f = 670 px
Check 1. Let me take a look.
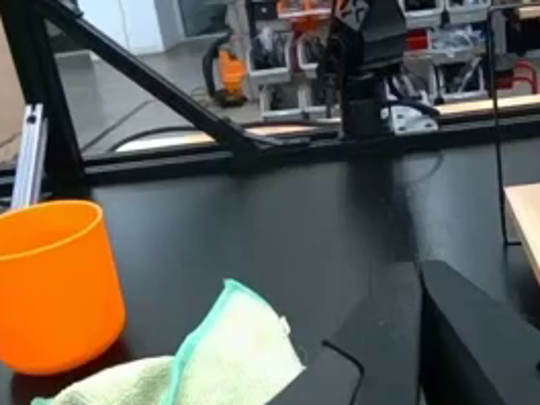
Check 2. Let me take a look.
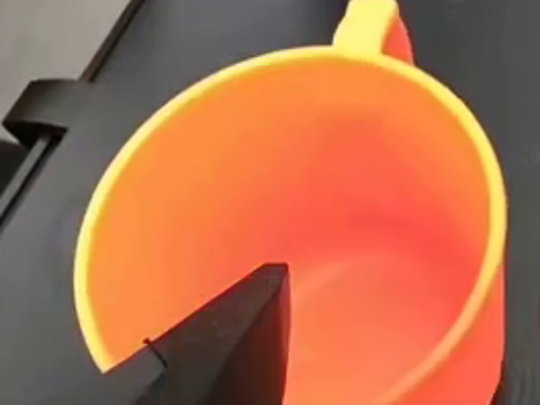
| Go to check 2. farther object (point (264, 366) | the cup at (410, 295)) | the cup at (410, 295) |
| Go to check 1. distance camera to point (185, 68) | 4.537m |
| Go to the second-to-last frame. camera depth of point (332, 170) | 0.722m |
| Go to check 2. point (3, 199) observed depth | 0.294m |
